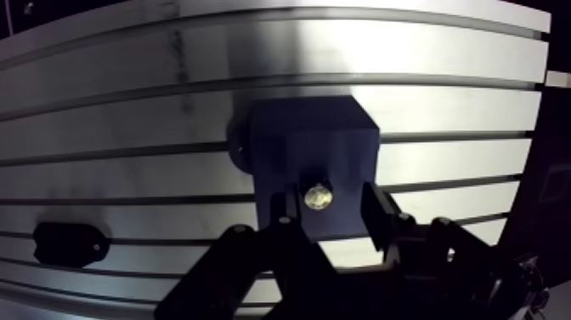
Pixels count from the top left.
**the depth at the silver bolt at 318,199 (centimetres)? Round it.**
Roughly 19 centimetres.

